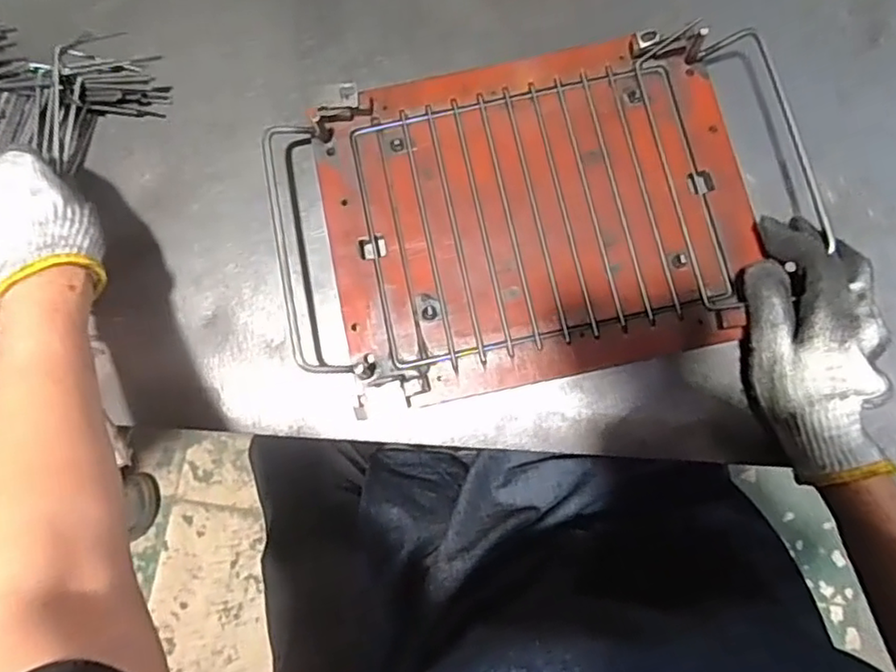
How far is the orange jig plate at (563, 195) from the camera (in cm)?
47.0
